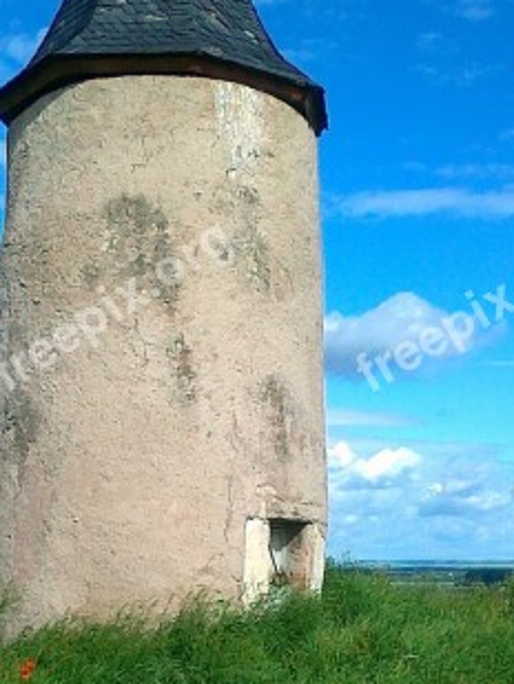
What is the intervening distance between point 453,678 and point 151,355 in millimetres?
3144

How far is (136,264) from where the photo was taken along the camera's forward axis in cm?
806

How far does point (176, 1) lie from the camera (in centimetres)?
892

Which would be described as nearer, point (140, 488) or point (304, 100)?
point (140, 488)

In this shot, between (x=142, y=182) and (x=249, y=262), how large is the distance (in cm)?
104

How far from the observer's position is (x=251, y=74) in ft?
28.5

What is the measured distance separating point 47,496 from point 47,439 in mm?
442

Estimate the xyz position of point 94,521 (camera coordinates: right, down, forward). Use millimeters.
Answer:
(-1210, 1333, 7659)

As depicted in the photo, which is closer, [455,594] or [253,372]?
[253,372]

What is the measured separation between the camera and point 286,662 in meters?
7.05

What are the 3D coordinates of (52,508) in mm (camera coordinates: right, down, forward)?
(-1553, 1259, 7792)

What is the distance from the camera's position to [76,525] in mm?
7693

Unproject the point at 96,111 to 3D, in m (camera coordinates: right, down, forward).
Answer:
(-1.30, -1.85, 8.43)

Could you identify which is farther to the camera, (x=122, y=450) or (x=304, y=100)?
(x=304, y=100)

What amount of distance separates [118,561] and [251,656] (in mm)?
1248

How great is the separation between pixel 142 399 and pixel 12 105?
3.09 metres

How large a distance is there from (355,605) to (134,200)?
3.70 metres

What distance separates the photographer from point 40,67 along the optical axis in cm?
859

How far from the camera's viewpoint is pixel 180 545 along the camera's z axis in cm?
763

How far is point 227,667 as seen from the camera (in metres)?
6.78

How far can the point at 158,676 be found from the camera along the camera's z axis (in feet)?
21.9
